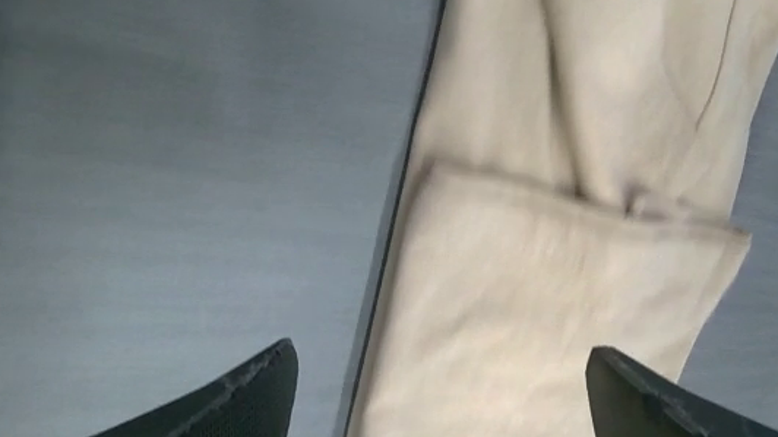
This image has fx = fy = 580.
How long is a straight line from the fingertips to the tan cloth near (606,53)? 7.5 in
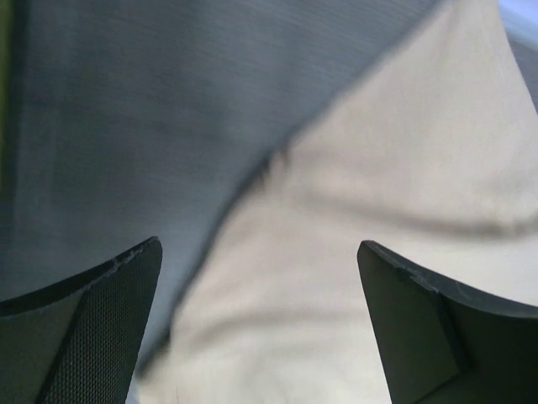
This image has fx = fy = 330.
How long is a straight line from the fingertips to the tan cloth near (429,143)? 5.7 in
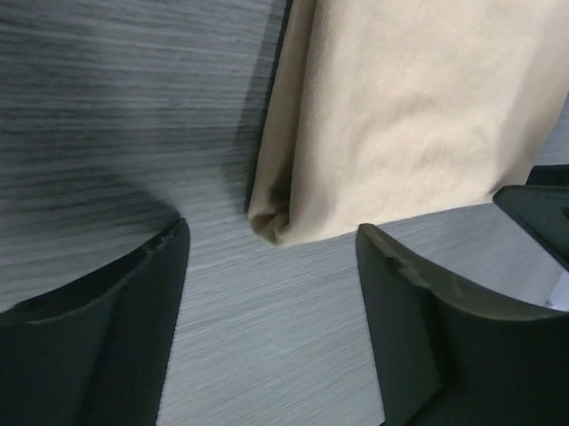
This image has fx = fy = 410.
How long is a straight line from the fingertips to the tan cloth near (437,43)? 4.2 in
